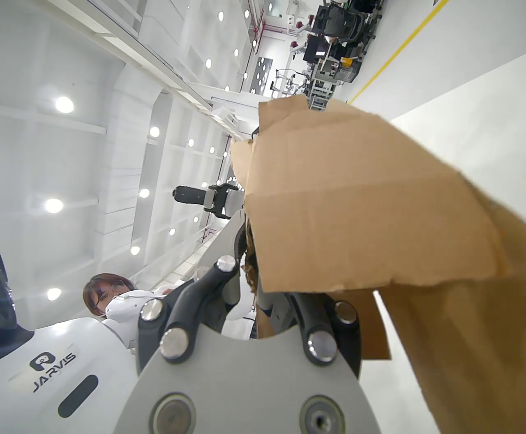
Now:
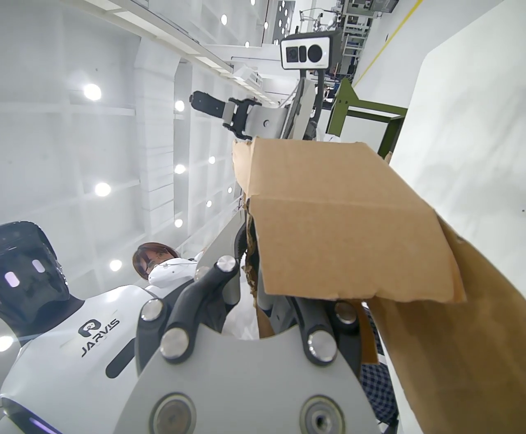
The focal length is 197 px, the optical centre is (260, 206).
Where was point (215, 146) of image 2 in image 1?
[186, 174]
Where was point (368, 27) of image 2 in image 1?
[331, 91]
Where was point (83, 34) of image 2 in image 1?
[66, 49]
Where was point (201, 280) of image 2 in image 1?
on the gripper
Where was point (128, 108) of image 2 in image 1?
[99, 126]
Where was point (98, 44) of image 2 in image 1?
[80, 61]
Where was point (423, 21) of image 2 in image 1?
[377, 93]
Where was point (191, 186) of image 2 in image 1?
[154, 212]
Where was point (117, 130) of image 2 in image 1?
[83, 146]
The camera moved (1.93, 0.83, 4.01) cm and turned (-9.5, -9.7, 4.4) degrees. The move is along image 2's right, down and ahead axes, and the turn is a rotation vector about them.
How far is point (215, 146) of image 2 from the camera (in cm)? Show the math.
Match in image 1: (186, 174)
Lens distortion: small
Corrected for the turn = (186, 174) rotated by (9.5, 9.7, -4.4) degrees = (217, 146)
Parallax in x = 217 - 215 = 2 px, too small to triangulate
Depth by eye ≈ 554.4 cm
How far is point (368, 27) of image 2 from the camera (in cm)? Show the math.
Match in image 1: (331, 91)
Lens distortion: too large to triangulate
Depth by eye ≈ 274.7 cm
